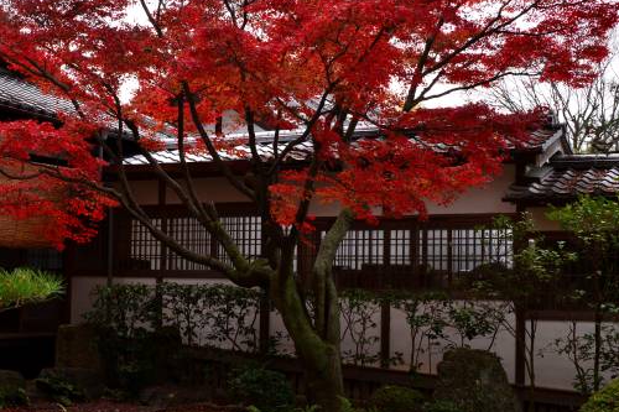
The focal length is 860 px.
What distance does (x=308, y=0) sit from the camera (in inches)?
329

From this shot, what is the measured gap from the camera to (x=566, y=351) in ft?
35.2

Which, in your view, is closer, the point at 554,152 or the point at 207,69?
the point at 207,69

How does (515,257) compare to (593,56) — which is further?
(515,257)

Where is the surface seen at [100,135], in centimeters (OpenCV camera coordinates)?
(-250, -84, 1012)

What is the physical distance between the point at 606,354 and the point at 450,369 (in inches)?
73.1

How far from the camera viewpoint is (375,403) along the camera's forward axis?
10806mm

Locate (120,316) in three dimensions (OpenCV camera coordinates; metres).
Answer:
(-2.98, 1.74, 13.31)

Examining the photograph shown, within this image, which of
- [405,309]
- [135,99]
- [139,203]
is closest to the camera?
[135,99]

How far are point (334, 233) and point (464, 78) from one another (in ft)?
8.04

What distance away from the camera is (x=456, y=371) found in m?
10.2

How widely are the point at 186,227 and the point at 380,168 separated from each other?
5512mm

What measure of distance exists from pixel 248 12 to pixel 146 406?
605 cm

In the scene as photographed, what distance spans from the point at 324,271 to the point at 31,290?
458 cm

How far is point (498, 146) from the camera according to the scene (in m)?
9.38

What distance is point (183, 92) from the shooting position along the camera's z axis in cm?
884

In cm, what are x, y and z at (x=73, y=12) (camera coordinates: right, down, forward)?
(-238, -195, 854)

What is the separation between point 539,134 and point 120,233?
6.95 m

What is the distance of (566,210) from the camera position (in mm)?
9948

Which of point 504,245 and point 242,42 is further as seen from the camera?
point 504,245

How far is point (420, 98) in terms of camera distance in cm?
992

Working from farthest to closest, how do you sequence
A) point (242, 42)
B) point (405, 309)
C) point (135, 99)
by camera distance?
point (405, 309) → point (135, 99) → point (242, 42)

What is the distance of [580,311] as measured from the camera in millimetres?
10690
